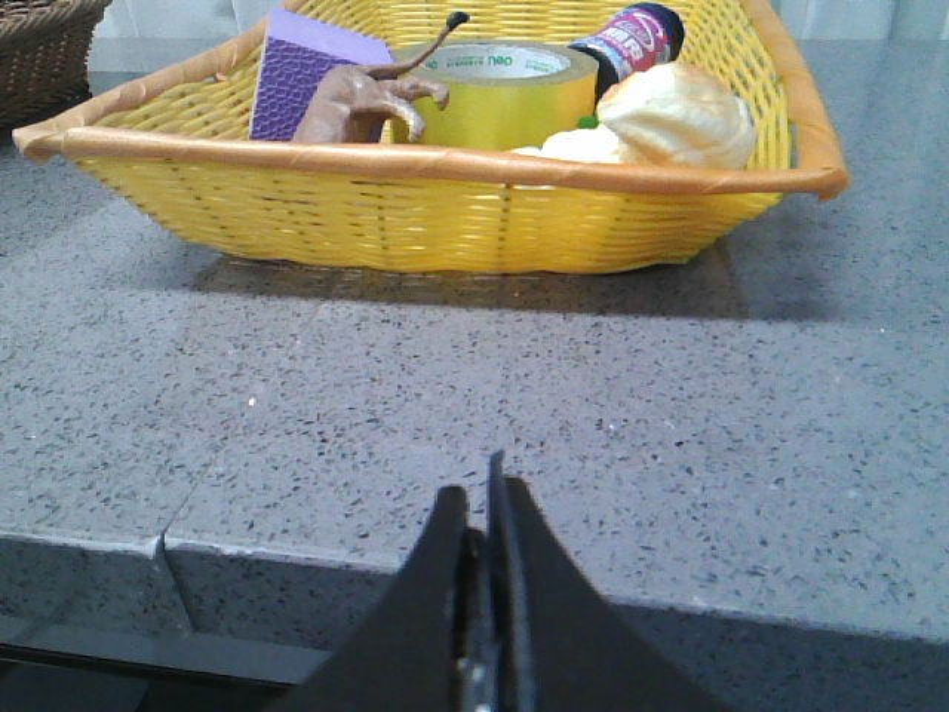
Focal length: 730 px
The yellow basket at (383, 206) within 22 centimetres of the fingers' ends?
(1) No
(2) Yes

2

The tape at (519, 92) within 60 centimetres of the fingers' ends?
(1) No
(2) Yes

2

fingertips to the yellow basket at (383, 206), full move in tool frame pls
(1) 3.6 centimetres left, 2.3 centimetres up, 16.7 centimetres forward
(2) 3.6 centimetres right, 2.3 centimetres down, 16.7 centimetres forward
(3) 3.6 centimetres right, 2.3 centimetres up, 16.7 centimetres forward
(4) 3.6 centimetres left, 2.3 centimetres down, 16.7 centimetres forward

1

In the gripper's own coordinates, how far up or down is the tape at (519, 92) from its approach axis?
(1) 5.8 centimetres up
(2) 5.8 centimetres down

1

